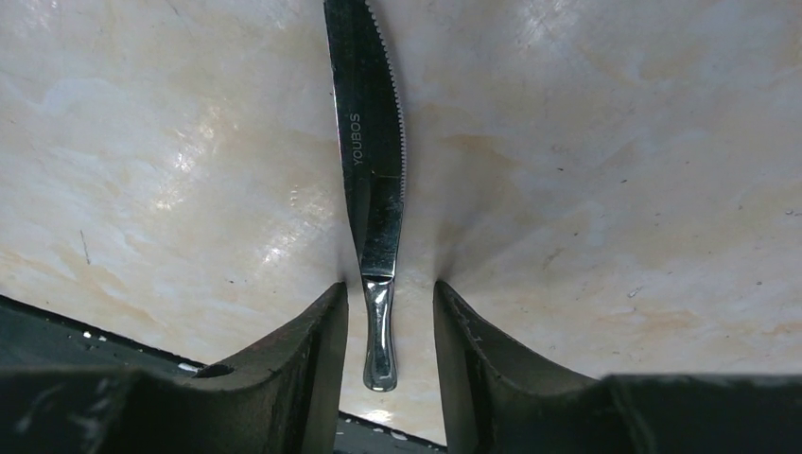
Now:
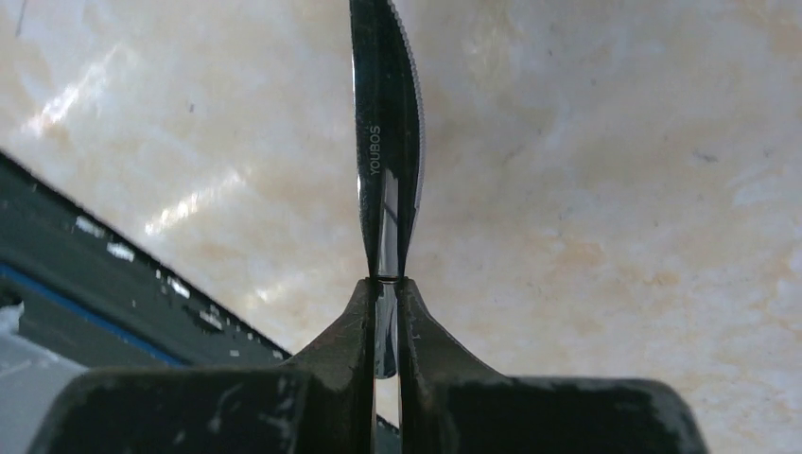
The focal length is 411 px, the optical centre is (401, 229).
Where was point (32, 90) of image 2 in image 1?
[114, 293]
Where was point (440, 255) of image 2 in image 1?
hidden
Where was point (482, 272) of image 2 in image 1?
[557, 350]
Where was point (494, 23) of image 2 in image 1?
[485, 161]
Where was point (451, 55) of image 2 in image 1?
[450, 196]
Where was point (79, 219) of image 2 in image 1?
[181, 364]
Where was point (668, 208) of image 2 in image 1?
[771, 266]
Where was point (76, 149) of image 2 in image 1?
[159, 322]
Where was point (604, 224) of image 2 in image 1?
[688, 293]
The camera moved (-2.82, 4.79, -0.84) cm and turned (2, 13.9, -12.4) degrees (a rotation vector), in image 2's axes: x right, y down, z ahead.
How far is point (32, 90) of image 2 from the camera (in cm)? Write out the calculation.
Match in image 1: (114, 293)
Lens distortion: small
Corrected for the turn = (114, 293) rotated by (-2, -13.9, 12.4) degrees = (-82, 234)
Disparity in y = 234 − 90 = 144 px
Pixels from centre = 234 − 229 = 5 px
Depth = (focal length × move down − pixels from centre × move ahead) ÷ disparity = (411 × 4.79 − 5 × (-0.84)) ÷ 144 = (1968.69 − (-4.2)) ÷ 144 = 1972.89 ÷ 144 = 13.7 cm
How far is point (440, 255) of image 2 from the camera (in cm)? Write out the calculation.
Match in image 1: hidden, so can't triangulate
Depth ≈ 18.7 cm
